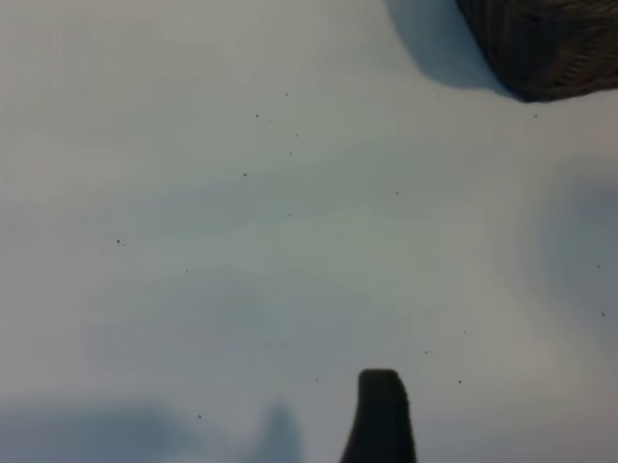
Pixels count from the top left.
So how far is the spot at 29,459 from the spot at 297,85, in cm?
23.0 centimetres
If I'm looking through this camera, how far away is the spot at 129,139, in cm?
31.6 centimetres
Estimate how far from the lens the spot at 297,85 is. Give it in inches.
13.4 inches
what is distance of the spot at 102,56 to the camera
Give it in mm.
344 millimetres
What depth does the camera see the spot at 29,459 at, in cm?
23.9 centimetres
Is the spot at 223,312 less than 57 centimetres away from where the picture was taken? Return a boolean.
true
